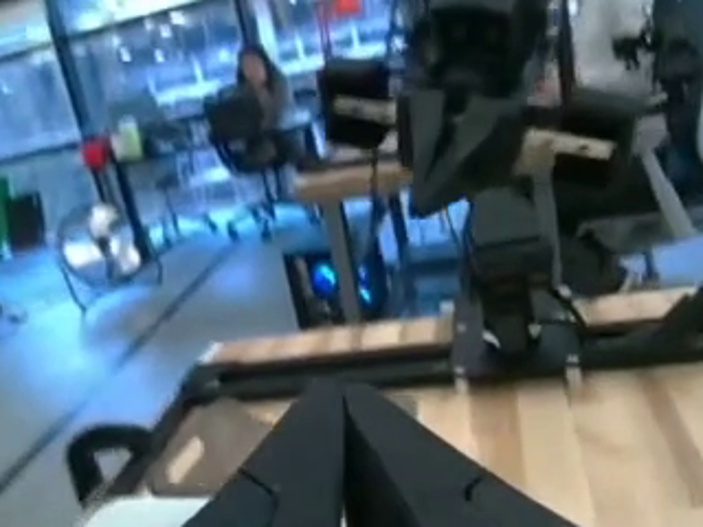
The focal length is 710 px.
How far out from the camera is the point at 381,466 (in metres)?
0.080

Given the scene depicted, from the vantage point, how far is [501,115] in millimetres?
412

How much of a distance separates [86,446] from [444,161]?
0.497m

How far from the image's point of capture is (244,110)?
3.871m

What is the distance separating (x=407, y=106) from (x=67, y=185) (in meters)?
4.821

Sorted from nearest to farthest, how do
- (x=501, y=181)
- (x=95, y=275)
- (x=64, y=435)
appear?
(x=501, y=181) → (x=64, y=435) → (x=95, y=275)

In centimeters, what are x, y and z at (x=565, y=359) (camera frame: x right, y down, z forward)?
(20.6, 9.4, 71.4)

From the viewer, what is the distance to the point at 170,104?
14.885ft

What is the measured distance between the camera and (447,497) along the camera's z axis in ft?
0.230

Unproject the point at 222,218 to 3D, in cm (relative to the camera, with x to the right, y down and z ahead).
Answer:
(-85.5, -29.5, 464.8)

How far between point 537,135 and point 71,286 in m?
4.077

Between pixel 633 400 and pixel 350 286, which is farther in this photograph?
pixel 350 286

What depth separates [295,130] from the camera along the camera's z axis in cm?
387.9

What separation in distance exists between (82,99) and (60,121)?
0.226 m

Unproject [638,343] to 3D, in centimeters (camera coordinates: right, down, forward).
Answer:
(27.3, 7.8, 71.1)

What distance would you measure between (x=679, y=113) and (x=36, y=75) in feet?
13.643

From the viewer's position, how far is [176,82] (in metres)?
4.490

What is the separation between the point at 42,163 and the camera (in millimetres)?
4762

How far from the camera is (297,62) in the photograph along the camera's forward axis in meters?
4.312

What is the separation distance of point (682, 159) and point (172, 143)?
3.100 meters

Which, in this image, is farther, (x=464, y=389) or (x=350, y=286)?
(x=350, y=286)

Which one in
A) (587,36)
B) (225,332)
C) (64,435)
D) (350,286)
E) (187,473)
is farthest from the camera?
(225,332)
